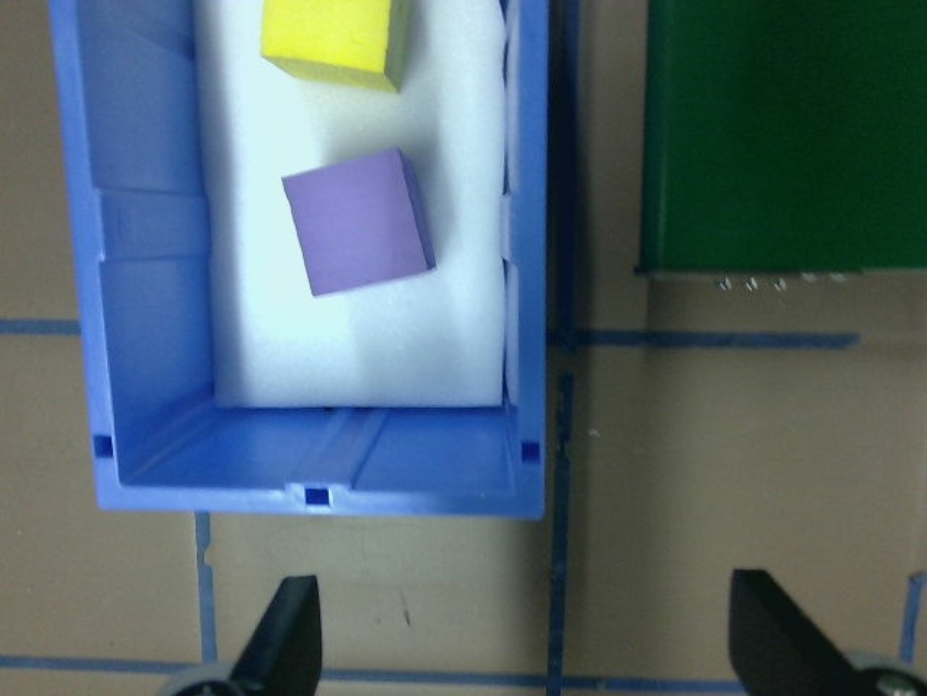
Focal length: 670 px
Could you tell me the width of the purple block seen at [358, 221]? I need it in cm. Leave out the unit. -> 6.0
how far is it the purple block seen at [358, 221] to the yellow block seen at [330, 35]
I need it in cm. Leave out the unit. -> 8.6
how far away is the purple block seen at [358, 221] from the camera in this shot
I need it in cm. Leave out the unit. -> 32.6
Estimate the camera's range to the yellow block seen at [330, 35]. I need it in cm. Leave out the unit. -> 31.2
